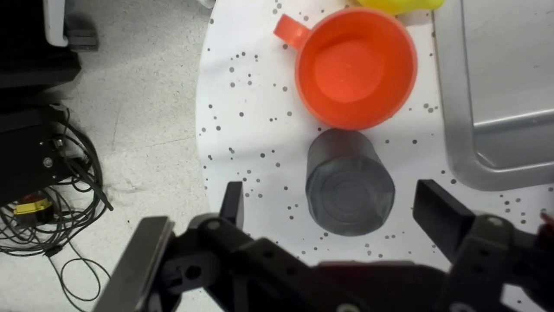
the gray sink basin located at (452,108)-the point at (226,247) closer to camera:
The point at (226,247)
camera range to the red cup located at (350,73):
7 inches
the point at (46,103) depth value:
33 inches
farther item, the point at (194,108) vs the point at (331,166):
The point at (194,108)
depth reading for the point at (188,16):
29 inches
